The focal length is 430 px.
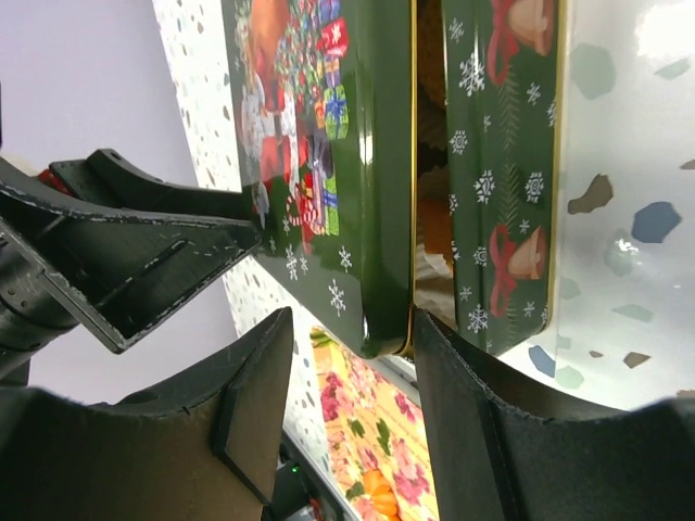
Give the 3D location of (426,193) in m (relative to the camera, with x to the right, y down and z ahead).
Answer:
(0.023, -0.024, 0.140)

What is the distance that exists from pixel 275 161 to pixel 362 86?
8.4 centimetres

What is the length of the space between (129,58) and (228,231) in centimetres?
55.5

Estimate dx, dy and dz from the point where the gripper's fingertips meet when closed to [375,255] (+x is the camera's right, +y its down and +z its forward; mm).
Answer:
(7, -21, -17)

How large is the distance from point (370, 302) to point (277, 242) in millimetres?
93

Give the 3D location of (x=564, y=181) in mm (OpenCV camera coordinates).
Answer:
(77, -32, 158)

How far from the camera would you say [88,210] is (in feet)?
0.608

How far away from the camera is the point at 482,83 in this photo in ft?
0.407

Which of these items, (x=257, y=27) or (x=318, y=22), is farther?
(x=257, y=27)

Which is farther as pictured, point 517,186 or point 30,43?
point 30,43

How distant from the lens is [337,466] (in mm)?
456

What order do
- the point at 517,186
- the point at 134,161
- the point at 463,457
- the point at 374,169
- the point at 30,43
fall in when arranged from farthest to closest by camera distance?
the point at 134,161 → the point at 30,43 → the point at 517,186 → the point at 374,169 → the point at 463,457

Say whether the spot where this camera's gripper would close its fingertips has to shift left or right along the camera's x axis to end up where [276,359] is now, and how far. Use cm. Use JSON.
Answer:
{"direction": "left", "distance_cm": 2.0}

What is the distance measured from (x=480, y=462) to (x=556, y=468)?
21 millimetres

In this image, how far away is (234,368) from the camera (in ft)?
0.298

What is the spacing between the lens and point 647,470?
35 mm

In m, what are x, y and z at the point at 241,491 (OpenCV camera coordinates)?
(-0.022, 0.044, 0.083)

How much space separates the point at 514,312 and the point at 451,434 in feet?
0.281

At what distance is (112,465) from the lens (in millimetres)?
45

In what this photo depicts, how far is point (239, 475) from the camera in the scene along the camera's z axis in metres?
0.081

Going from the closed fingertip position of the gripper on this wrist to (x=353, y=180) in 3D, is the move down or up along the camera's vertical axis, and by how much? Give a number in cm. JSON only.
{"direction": "up", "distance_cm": 4.4}

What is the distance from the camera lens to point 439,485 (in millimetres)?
102

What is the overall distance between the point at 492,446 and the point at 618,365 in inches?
5.02

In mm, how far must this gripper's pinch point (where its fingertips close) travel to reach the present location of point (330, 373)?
270

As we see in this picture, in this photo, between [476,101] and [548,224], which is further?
[548,224]

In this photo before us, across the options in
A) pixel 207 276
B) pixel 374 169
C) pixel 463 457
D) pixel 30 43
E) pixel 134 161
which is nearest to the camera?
pixel 463 457

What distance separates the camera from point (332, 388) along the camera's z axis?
0.413 meters
